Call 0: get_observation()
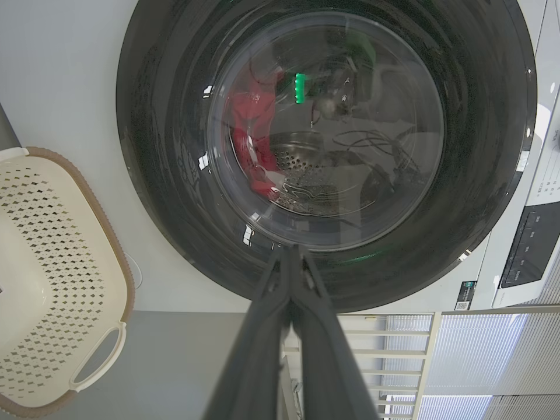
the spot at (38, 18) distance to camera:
31 cm
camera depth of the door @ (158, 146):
33 cm
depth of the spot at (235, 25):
28 cm
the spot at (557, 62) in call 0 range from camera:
26 cm
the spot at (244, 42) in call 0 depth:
30 cm
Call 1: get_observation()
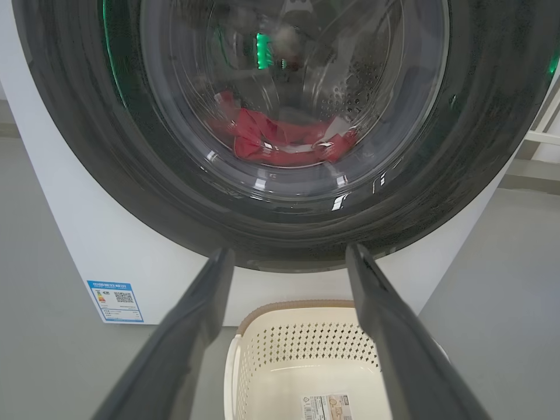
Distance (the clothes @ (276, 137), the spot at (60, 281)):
51 cm
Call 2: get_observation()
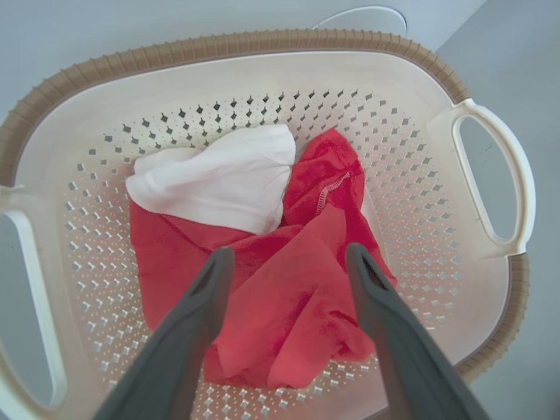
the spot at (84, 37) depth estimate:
15 cm
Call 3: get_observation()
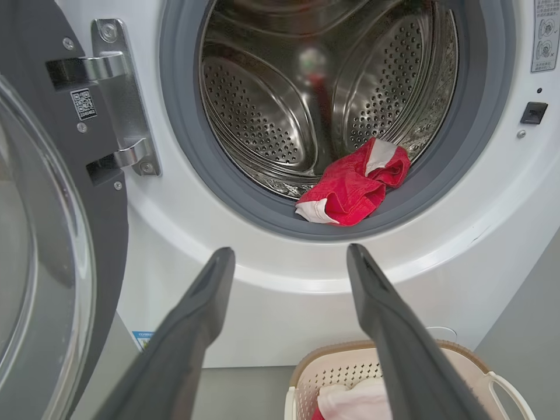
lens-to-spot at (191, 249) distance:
33 cm
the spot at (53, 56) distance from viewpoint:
18 cm
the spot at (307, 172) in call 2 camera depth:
24 cm
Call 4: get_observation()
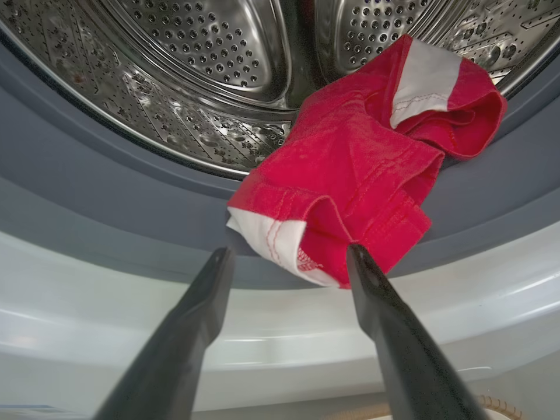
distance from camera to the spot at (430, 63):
17 cm
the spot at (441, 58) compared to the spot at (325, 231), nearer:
the spot at (325, 231)
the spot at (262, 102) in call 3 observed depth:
52 cm
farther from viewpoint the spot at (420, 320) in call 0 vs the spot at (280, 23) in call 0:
the spot at (420, 320) in call 0
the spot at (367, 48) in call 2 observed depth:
17 cm
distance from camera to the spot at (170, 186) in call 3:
29 cm
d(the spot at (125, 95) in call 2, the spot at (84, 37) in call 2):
3 cm
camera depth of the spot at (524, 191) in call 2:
15 cm
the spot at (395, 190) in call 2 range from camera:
24 cm
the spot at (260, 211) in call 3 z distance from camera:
32 cm
